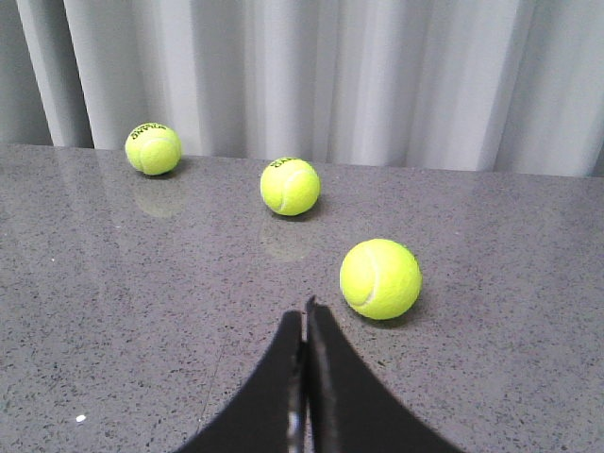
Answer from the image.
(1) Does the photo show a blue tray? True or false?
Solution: false
(2) Work out how far the tennis ball at pixel 379,279 is from the camera's viewpoint. Tell me briefly.
Solution: Estimated at 0.365 m.
